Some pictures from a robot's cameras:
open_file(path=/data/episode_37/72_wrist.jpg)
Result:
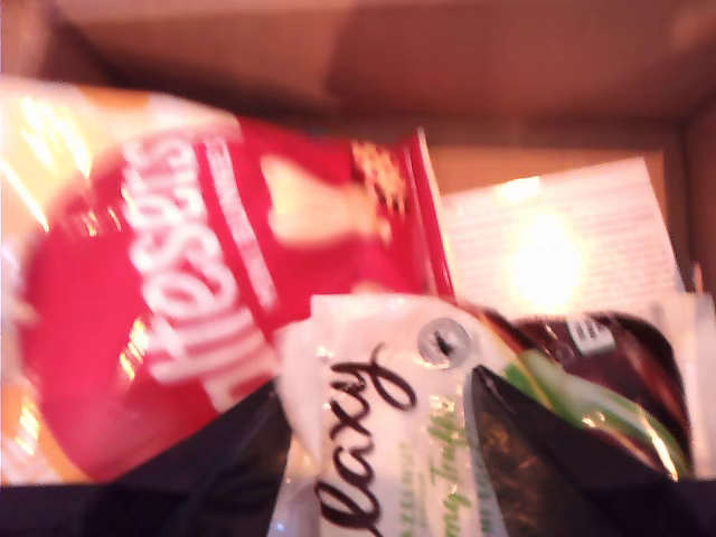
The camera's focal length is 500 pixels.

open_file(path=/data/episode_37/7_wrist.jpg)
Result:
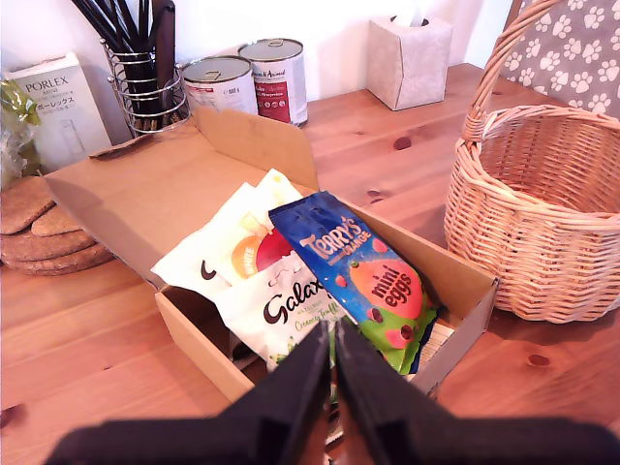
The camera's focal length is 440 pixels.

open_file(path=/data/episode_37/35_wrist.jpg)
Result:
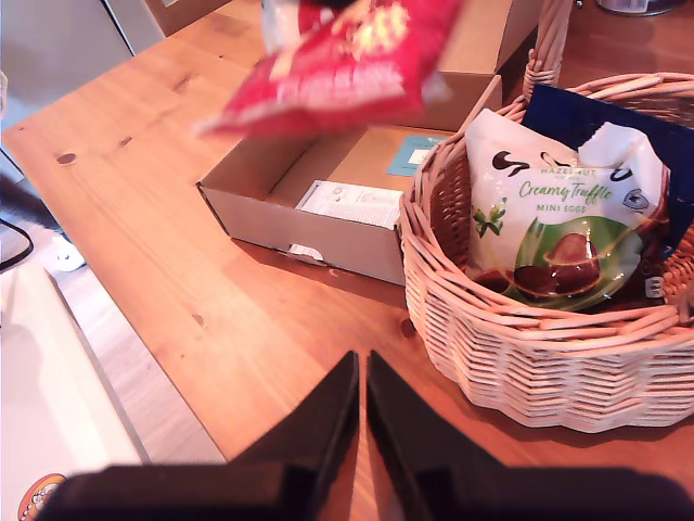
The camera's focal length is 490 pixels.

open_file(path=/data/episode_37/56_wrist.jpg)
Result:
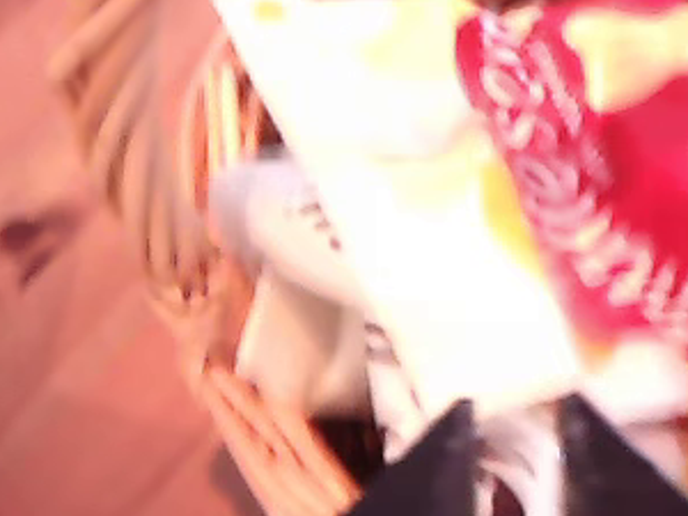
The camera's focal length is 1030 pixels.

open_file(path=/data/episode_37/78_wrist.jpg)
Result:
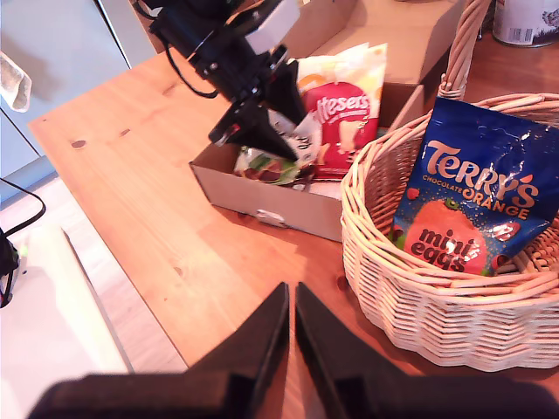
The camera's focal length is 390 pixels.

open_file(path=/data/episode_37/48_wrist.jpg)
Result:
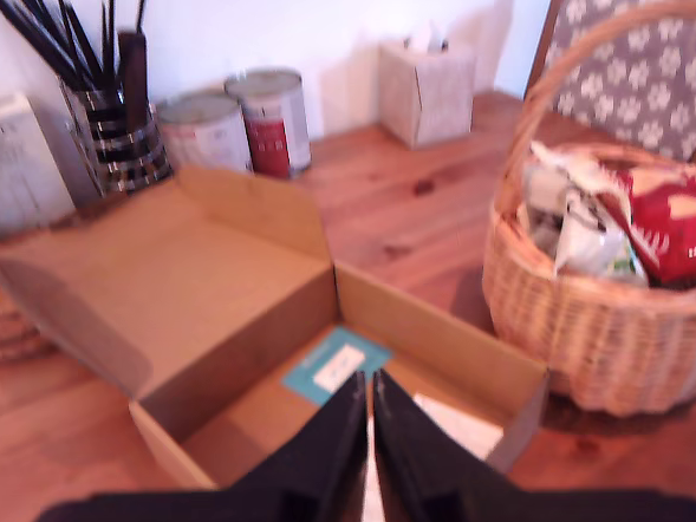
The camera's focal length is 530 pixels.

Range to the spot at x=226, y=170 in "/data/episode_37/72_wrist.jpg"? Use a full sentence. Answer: The depth of the spot at x=226, y=170 in "/data/episode_37/72_wrist.jpg" is 5.1 inches.
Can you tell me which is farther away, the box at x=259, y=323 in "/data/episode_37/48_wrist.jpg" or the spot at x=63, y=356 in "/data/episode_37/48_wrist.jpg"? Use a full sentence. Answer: Out of the box at x=259, y=323 in "/data/episode_37/48_wrist.jpg" and the spot at x=63, y=356 in "/data/episode_37/48_wrist.jpg", the one further from the camera is the spot at x=63, y=356 in "/data/episode_37/48_wrist.jpg".
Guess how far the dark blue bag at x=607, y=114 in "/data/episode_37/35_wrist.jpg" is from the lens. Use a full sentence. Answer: Seen from the camera, the dark blue bag at x=607, y=114 in "/data/episode_37/35_wrist.jpg" lies at a depth of 10.3 inches.
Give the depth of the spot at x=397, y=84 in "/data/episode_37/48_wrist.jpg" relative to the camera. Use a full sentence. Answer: In camera coordinates, the spot at x=397, y=84 in "/data/episode_37/48_wrist.jpg" has a depth of 30.6 inches.
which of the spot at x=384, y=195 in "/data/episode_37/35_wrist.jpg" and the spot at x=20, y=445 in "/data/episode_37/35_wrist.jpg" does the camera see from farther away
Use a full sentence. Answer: Seen from the camera, of the spot at x=384, y=195 in "/data/episode_37/35_wrist.jpg" and the spot at x=20, y=445 in "/data/episode_37/35_wrist.jpg" the further one is the spot at x=384, y=195 in "/data/episode_37/35_wrist.jpg".
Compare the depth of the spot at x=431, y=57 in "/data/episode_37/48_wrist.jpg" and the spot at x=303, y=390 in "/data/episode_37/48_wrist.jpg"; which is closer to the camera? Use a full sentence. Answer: Measured from the camera, the closer of the spot at x=431, y=57 in "/data/episode_37/48_wrist.jpg" and the spot at x=303, y=390 in "/data/episode_37/48_wrist.jpg" is the spot at x=303, y=390 in "/data/episode_37/48_wrist.jpg".
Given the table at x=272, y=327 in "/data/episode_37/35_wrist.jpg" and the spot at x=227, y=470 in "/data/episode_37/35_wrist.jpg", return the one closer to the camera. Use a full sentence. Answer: Looking at the table at x=272, y=327 in "/data/episode_37/35_wrist.jpg" and the spot at x=227, y=470 in "/data/episode_37/35_wrist.jpg", the camera sits closer to the spot at x=227, y=470 in "/data/episode_37/35_wrist.jpg".
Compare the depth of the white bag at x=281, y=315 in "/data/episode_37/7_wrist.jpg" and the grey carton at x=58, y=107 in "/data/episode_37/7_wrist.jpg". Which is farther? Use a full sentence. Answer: Comparing how far the white bag at x=281, y=315 in "/data/episode_37/7_wrist.jpg" and the grey carton at x=58, y=107 in "/data/episode_37/7_wrist.jpg" are from the camera, the farther is the grey carton.
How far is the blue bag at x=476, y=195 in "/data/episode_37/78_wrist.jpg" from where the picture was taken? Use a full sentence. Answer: The estimated depth of the blue bag at x=476, y=195 in "/data/episode_37/78_wrist.jpg" from the camera is 11.0 inches.
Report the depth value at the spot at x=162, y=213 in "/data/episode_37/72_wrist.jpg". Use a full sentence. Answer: The spot at x=162, y=213 in "/data/episode_37/72_wrist.jpg" appears at a camera distance of 4.8 inches.
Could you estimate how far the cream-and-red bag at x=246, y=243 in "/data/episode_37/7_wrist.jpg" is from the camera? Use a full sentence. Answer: Seen from the camera, the cream-and-red bag at x=246, y=243 in "/data/episode_37/7_wrist.jpg" lies at a depth of 14.8 inches.
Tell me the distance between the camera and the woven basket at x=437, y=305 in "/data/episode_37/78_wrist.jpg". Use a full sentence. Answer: Relative to the camera, the woven basket at x=437, y=305 in "/data/episode_37/78_wrist.jpg" sits at a depth of 9.4 inches.
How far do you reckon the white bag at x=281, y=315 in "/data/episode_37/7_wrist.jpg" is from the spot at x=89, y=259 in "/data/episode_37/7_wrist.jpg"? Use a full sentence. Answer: Going straight from the white bag at x=281, y=315 in "/data/episode_37/7_wrist.jpg" to the spot at x=89, y=259 in "/data/episode_37/7_wrist.jpg" covers 10.1 inches.
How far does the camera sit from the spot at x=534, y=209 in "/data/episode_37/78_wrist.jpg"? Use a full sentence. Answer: The distance between the lens and the spot at x=534, y=209 in "/data/episode_37/78_wrist.jpg" is 10.4 inches.
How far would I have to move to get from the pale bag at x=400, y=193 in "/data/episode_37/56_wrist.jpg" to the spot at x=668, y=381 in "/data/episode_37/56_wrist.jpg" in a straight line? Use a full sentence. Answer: The distance separating the pale bag at x=400, y=193 in "/data/episode_37/56_wrist.jpg" and the spot at x=668, y=381 in "/data/episode_37/56_wrist.jpg" is roughly 2.7 inches.
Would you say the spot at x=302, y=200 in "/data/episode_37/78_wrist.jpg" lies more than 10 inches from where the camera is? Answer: yes
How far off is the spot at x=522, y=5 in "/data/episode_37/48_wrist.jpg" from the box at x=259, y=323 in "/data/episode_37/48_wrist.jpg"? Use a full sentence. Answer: The segment joining the box at x=259, y=323 in "/data/episode_37/48_wrist.jpg" and the spot at x=522, y=5 in "/data/episode_37/48_wrist.jpg" has a length of 30.0 inches.
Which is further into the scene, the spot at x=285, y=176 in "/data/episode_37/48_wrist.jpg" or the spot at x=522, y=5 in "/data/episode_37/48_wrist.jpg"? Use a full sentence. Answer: Between the spot at x=522, y=5 in "/data/episode_37/48_wrist.jpg" and the spot at x=285, y=176 in "/data/episode_37/48_wrist.jpg", the one that lies farther from the camera is the spot at x=522, y=5 in "/data/episode_37/48_wrist.jpg".
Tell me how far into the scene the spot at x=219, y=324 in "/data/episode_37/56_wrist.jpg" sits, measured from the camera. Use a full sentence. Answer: The estimated depth of the spot at x=219, y=324 in "/data/episode_37/56_wrist.jpg" from the camera is 9.4 inches.
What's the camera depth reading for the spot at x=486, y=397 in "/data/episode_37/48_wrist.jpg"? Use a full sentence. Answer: From where the picture was taken, the spot at x=486, y=397 in "/data/episode_37/48_wrist.jpg" is about 15.8 inches away.
